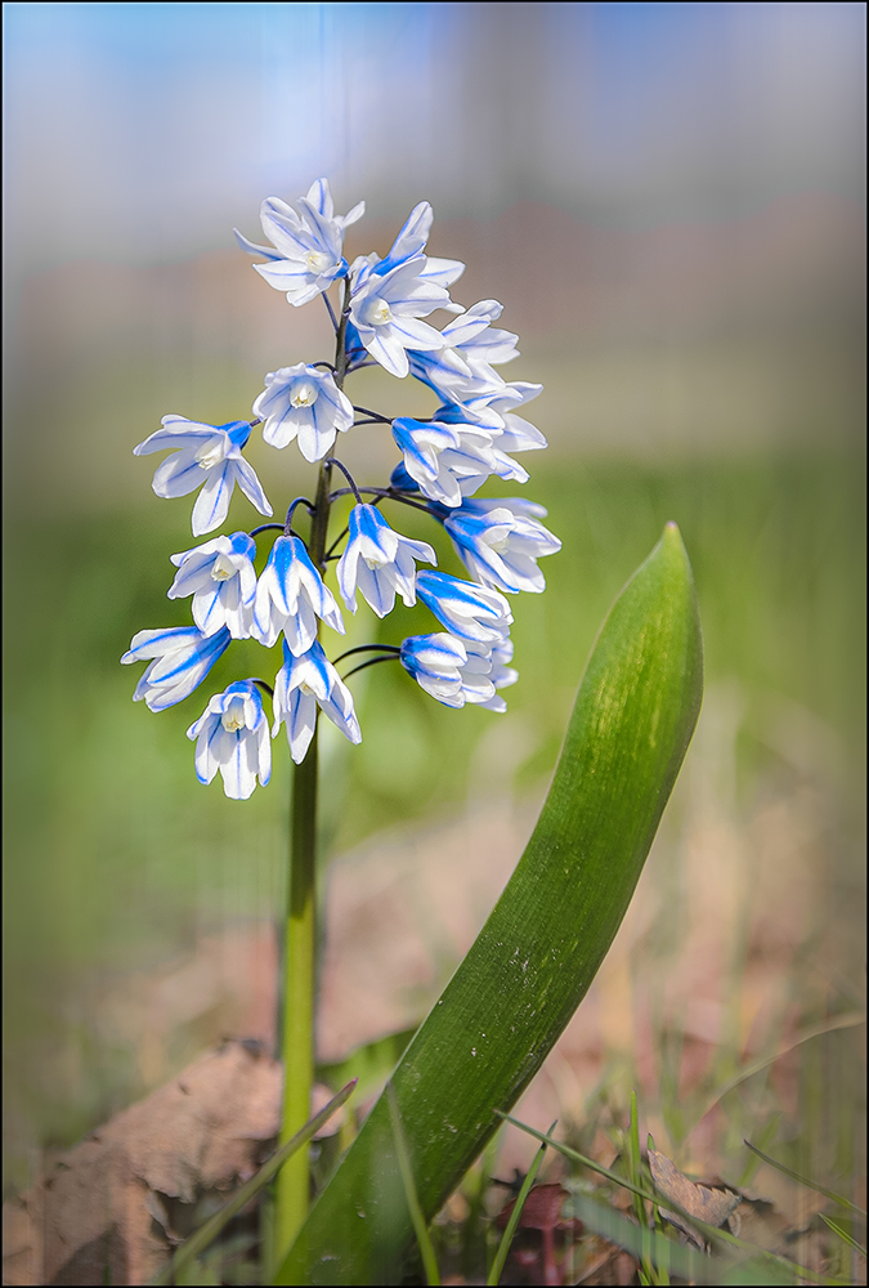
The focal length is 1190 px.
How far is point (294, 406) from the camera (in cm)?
16.3
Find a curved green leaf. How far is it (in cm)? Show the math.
Position in the image: (528, 935)
Endpoints: (353, 1280), (677, 528)
Apparent size = √((677 - 353)² + (1280 - 528)²) = 819 px
Real size ≈ 11.7 cm
Depth = focal length × real size / apparent size = 1190 × 11.7 / 819 = 17.0 cm
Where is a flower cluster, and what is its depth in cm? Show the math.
Position in the image: (368, 535)
Endpoints: (245, 797), (430, 210)
Apparent size = √((430 - 245)² + (797 - 210)²) = 615 px
Real size ≈ 8.7 cm
Depth = focal length × real size / apparent size = 1190 × 8.7 / 615 = 16.8 cm
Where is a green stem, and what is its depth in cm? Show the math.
Position in the image: (303, 924)
Endpoints: (280, 1264), (349, 290)
Apparent size = √((349 - 280)² + (1264 - 290)²) = 976 px
Real size ≈ 14.7 cm
Depth = focal length × real size / apparent size = 1190 × 14.7 / 976 = 17.9 cm
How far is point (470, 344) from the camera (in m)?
0.173
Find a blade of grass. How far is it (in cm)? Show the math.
Position in the image: (579, 1158)
Endpoints: (496, 1112), (671, 1206)
Apparent size = √((671 - 496)² + (1206 - 1112)²) = 199 px
Real size ≈ 2.8 cm
Depth = focal length × real size / apparent size = 1190 × 2.8 / 199 = 16.7 cm
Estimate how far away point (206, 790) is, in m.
0.244
